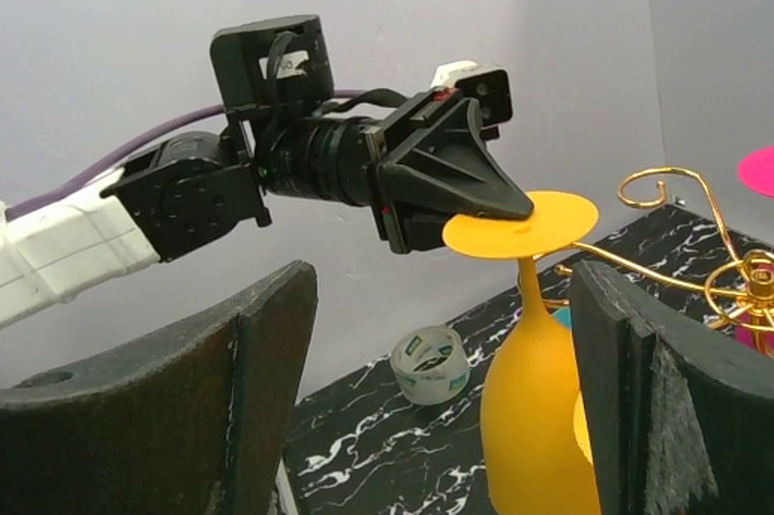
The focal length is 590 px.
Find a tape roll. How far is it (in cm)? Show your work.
Location: (434, 372)
Edge pixels: (397, 379), (464, 352)
Size in the image = sqrt((464 - 397)^2 + (379 - 352)^2) = 72 px
Physical size ≈ 8.9 cm
Distance = focal length * physical size / size in the image = 590 * 8.9 / 72 = 72.9 cm
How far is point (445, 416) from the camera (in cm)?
71.0
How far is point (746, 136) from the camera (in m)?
0.848
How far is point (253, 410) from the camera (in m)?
0.102
